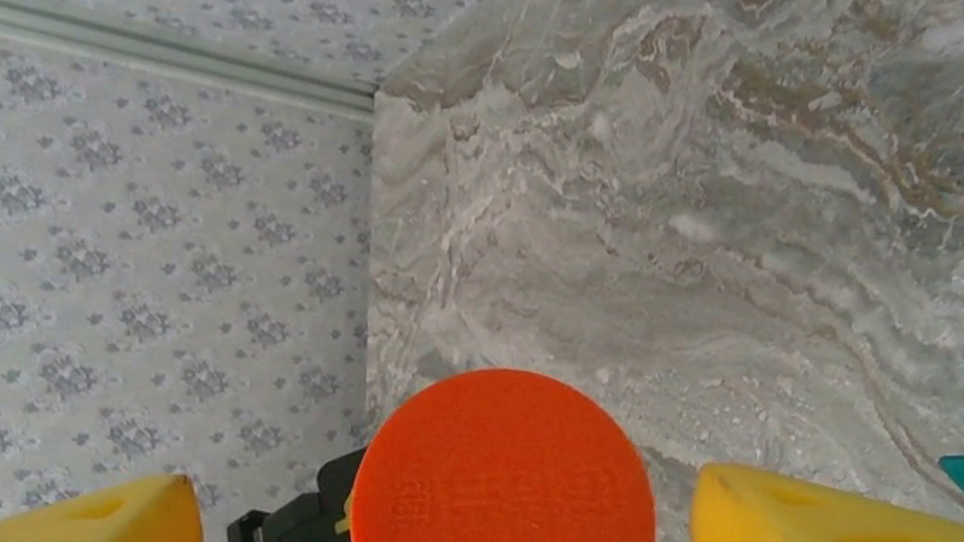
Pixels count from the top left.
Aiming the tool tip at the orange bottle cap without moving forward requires 0.9 cm to the right and 1.1 cm down.
